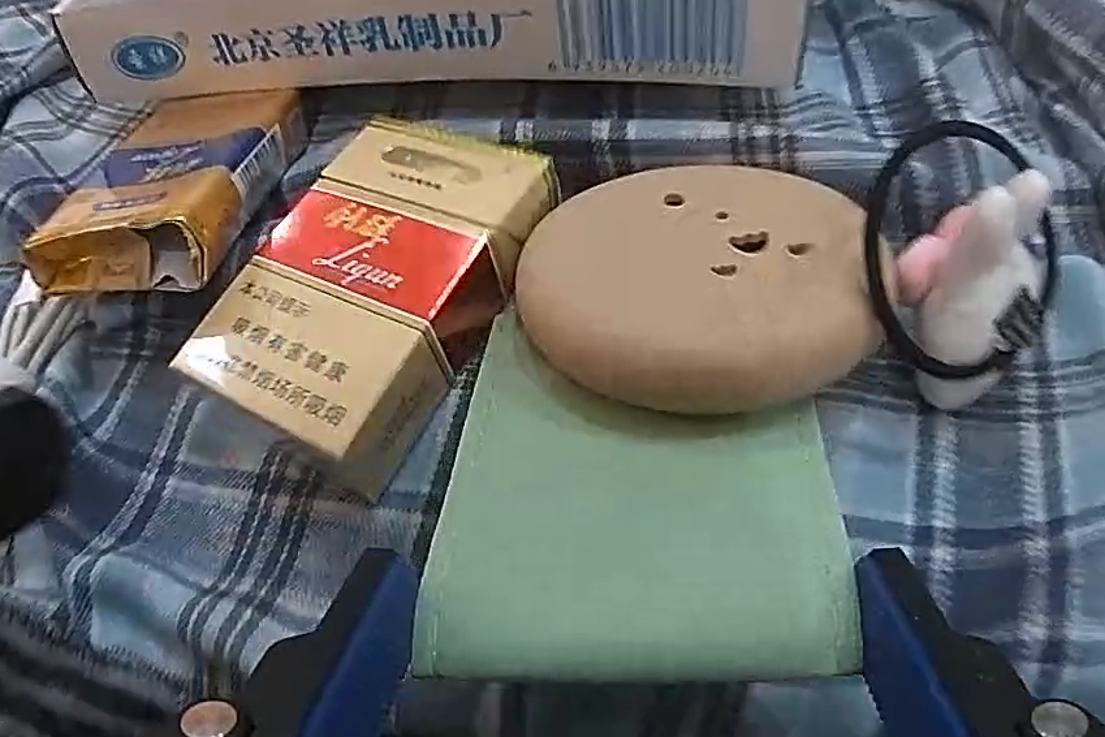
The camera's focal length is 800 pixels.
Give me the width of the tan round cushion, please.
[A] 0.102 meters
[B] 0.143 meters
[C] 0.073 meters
C
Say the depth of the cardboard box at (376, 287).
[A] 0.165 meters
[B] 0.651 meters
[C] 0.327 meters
A
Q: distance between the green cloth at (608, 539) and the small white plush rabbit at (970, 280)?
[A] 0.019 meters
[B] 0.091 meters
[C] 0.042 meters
B
